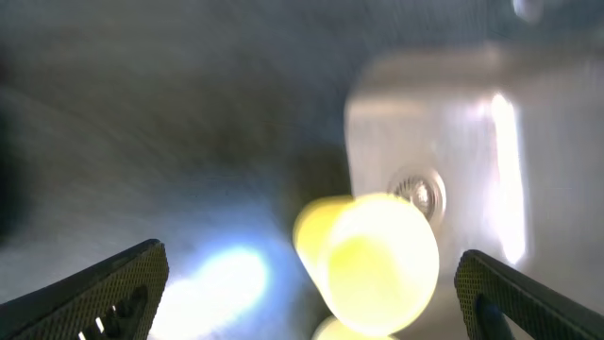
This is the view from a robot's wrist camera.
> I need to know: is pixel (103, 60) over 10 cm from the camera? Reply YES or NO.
YES.
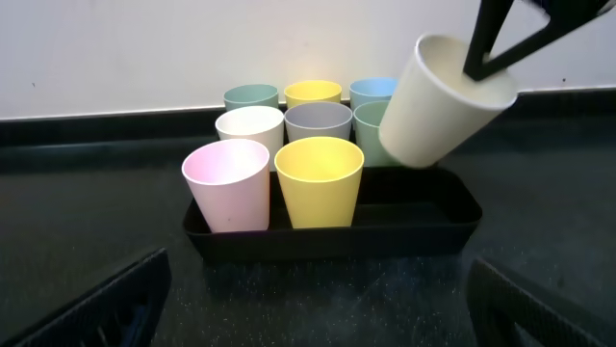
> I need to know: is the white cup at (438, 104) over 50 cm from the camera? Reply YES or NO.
NO.
